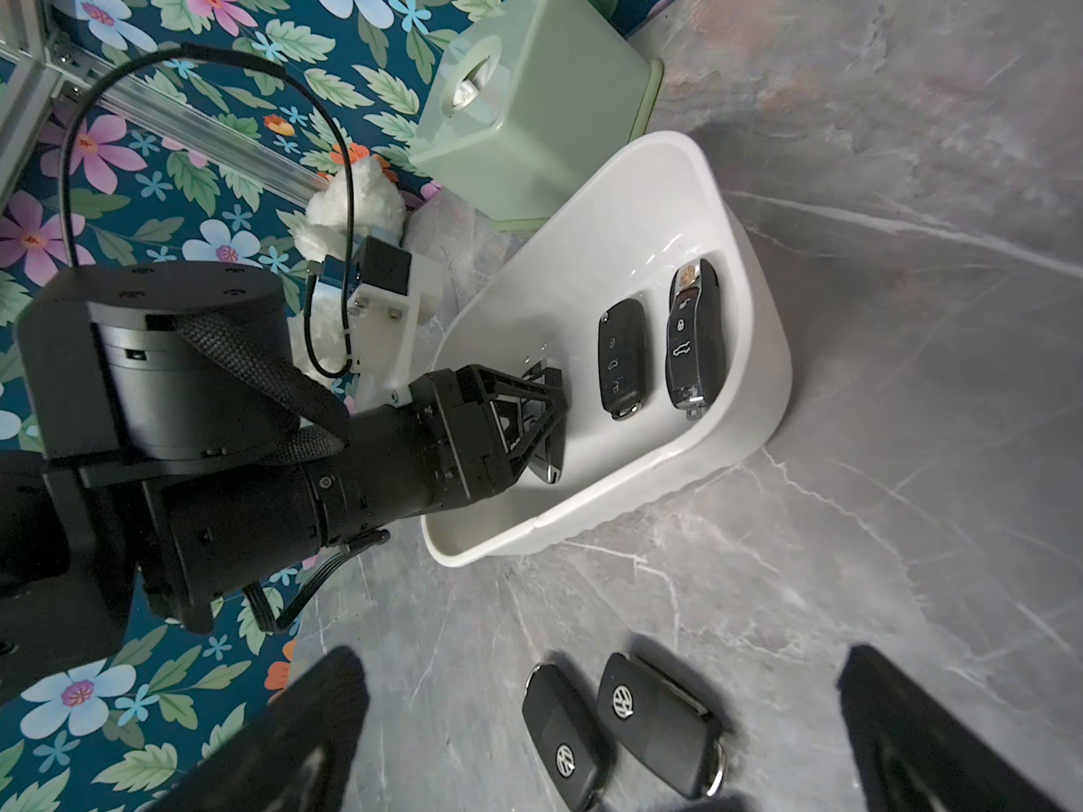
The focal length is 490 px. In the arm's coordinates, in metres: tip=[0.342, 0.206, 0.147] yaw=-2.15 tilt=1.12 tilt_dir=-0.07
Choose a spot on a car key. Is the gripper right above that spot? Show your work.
Car key: at (655, 719)
Spot straight below the gripper: (854, 661)
Offset right in the image ~ -0.083 m
Offset up in the image ~ -0.023 m
Image right, in the arm's axes = (cos(yaw), sin(yaw)) = (cos(-2.15), sin(-2.15)) = (-0.547, -0.837)
Image up, in the arm's axes = (-sin(yaw), cos(yaw)) = (0.837, -0.547)
Move = offset right * image right + offset up * image up = -0.083 * (-0.547, -0.837) + (-0.023) * (0.837, -0.547) = (0.026, 0.082) m
New position = tip + move = (0.342, 0.206) + (0.026, 0.082) = (0.368, 0.288) m
Length of the move = sqrt(0.026**2 + 0.082**2) = 0.086 m
Lined up (within 0.02 m)? 0.086 >= 0.02, so no
